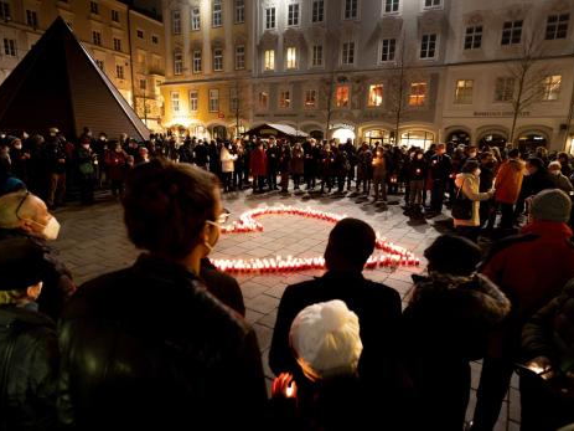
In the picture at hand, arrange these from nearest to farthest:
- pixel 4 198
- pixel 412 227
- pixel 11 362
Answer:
pixel 11 362
pixel 4 198
pixel 412 227

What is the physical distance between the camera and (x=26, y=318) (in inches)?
59.8

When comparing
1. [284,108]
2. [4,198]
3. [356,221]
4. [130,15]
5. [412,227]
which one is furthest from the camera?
[130,15]

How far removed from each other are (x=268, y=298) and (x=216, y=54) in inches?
1304

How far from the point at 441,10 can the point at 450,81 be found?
4498mm

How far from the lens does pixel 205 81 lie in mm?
34158

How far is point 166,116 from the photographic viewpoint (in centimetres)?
3825

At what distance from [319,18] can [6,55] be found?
79.4 ft

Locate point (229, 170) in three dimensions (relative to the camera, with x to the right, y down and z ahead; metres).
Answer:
(-1.97, -1.57, 12.86)

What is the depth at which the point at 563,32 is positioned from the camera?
19.3 metres

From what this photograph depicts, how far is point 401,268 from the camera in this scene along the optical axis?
5.87 metres

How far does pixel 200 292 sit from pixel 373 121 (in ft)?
86.8

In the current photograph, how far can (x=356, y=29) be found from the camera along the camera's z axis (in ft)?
84.2

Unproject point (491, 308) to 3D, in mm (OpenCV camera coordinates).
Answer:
(1103, 500, 1878)

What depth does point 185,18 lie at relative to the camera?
34177 mm

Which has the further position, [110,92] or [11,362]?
[110,92]

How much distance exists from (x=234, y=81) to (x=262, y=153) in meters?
21.9

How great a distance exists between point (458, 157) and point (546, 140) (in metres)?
14.8

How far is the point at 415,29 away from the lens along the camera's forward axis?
77.1ft

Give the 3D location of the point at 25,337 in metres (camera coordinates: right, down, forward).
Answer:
(-1.02, 0.48, 1.48)

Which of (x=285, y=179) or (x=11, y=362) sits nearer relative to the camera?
(x=11, y=362)

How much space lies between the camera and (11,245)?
157 centimetres
